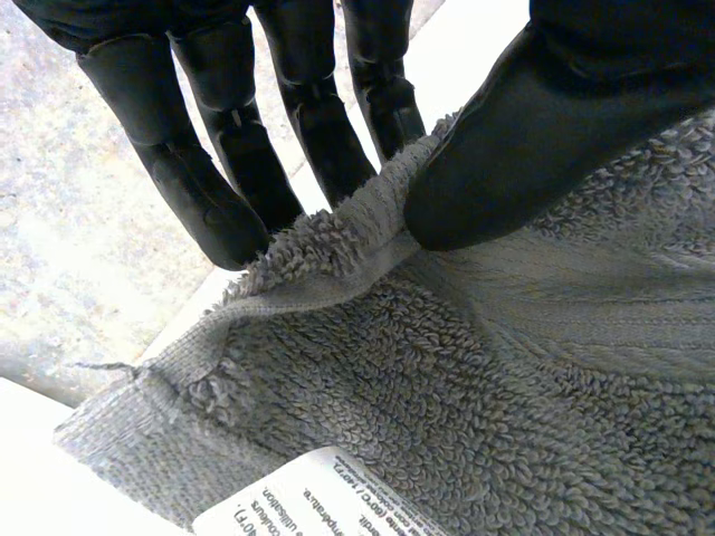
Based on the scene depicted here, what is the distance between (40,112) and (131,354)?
0.909ft

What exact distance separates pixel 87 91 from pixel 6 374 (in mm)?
318

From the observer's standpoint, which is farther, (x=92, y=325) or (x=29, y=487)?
(x=92, y=325)

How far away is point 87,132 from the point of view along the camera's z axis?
44.7cm

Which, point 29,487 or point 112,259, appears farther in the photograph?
point 112,259

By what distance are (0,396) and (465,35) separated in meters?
0.593

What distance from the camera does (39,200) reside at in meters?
0.446

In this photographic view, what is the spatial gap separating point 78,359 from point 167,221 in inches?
7.45

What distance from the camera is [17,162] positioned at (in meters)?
0.431

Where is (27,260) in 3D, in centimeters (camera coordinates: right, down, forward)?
(-34.7, -1.2, 45.6)

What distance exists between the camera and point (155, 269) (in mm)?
510

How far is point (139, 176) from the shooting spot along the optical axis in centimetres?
47.7

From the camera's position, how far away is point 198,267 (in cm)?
52.9

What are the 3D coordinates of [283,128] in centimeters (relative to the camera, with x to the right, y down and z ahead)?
(-9.1, -17.2, 52.6)

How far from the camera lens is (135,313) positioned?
0.514m

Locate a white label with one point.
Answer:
(325, 504)

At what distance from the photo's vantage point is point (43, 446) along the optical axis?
41.9 centimetres
